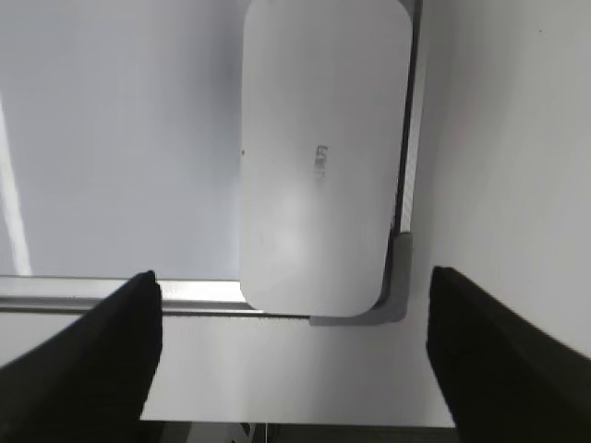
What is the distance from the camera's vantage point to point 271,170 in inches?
7.18

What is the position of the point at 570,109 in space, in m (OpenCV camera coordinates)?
(0.124, -0.043, 0.207)

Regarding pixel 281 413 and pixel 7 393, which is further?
pixel 281 413

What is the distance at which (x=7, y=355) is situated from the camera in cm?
25.3

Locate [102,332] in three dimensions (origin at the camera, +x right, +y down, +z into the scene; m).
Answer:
(-0.038, 0.025, 0.088)

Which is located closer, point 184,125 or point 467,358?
point 467,358

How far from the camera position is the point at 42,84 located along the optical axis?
20.6cm

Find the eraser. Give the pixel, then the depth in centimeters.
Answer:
[319,153], 18.0 centimeters

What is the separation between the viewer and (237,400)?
0.846 feet

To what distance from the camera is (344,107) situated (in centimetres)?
17.4

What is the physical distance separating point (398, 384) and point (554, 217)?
4.73 inches

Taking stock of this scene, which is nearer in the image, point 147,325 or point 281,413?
point 147,325

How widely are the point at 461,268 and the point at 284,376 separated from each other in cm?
11.2

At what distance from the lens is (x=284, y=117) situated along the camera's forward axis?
177 millimetres

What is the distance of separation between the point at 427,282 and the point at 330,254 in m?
0.070

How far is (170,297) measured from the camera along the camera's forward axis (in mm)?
232

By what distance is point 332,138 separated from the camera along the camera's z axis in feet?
0.583

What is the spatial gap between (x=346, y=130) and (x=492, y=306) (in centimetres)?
9.8
